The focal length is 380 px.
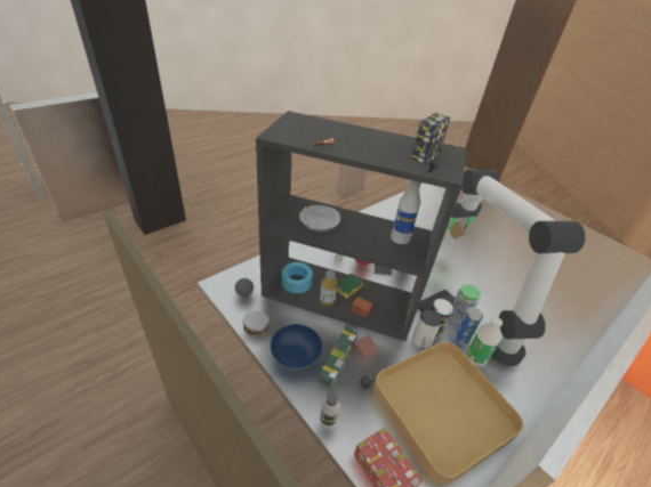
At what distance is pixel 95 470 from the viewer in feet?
4.700

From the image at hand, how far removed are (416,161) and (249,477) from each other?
0.797 metres

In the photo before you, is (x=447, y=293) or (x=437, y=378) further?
(x=447, y=293)

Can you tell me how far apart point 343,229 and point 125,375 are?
1.273m

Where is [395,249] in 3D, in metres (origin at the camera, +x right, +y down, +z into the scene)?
(0.210, 0.017, 1.148)

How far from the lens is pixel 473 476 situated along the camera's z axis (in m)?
0.966

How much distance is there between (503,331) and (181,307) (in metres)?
1.586

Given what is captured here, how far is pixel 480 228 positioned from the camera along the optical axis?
1.805m

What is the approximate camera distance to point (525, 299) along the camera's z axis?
1.111m

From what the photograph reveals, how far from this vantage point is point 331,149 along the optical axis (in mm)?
971

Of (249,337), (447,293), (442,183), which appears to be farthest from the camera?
(447,293)

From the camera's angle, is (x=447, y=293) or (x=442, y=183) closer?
(x=442, y=183)

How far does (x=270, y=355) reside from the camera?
1.185m

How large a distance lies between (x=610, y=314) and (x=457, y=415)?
0.818m

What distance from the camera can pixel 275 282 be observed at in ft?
4.603

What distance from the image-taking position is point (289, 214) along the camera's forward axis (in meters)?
1.237

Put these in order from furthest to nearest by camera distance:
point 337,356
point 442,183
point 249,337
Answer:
point 249,337 → point 337,356 → point 442,183

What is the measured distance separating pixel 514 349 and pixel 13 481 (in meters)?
1.814

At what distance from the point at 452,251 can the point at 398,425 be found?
0.850 meters

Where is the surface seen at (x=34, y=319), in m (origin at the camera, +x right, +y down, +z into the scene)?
(-1.458, 0.383, 1.918)

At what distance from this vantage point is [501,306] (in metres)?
1.430

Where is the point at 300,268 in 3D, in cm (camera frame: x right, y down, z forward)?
(-9.1, 9.2, 141.8)
